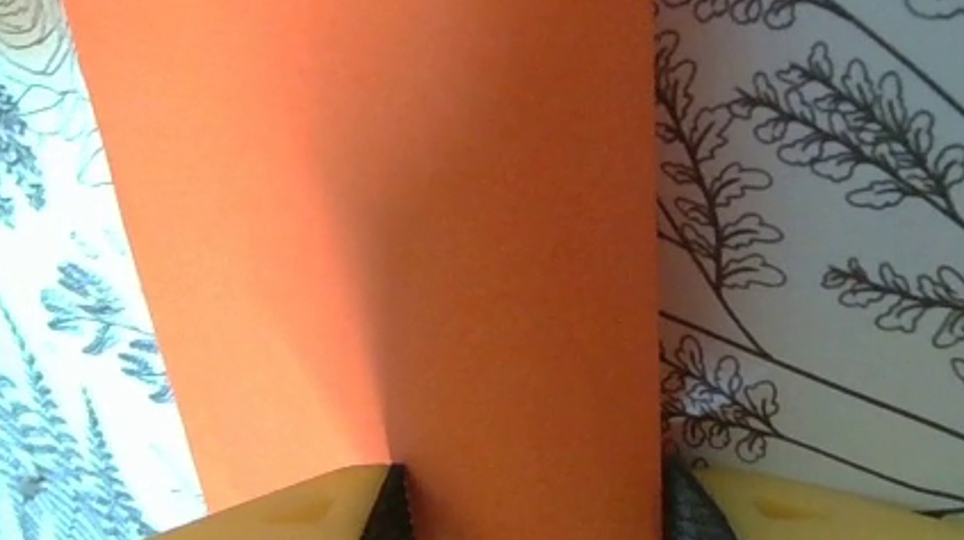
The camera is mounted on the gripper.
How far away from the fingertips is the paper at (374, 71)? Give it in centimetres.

About 4.8 cm

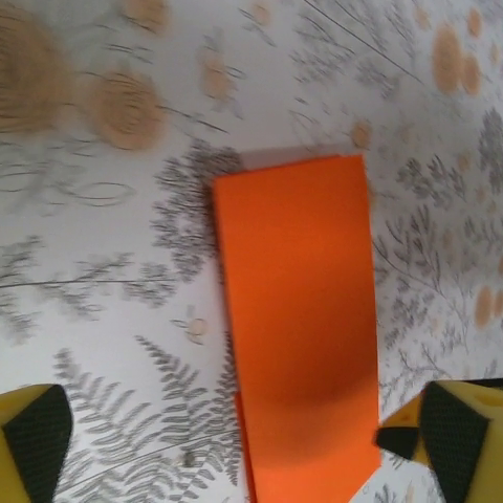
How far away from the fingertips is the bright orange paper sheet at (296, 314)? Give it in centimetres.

About 10.9 cm

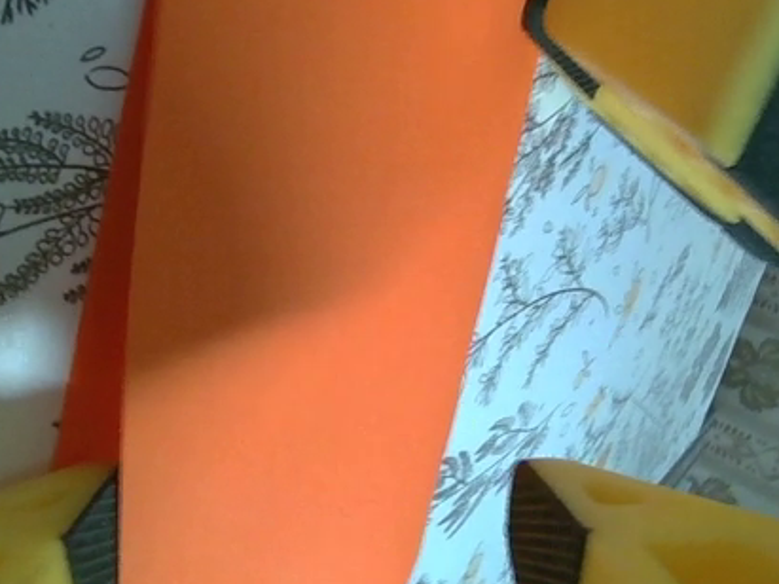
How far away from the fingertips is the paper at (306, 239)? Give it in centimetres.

About 3.6 cm

